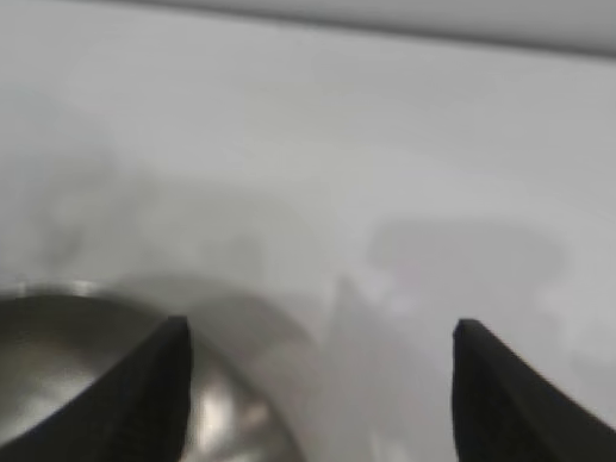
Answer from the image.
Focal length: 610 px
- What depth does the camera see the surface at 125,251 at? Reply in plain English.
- The depth of the surface at 125,251 is 37.9 cm.
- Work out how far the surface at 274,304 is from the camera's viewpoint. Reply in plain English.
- The picture puts the surface at 274,304 at a depth of 35.1 cm.
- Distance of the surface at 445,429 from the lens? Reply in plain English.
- In this image, the depth of the surface at 445,429 is roughly 31.6 cm.
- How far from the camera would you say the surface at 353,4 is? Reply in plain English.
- The distance from the camera to the surface at 353,4 is 38.1 cm.
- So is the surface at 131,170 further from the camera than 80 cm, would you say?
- No.
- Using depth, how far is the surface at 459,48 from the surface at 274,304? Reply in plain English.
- The actual distance between the surface at 459,48 and the surface at 274,304 is close to 18.7 cm.
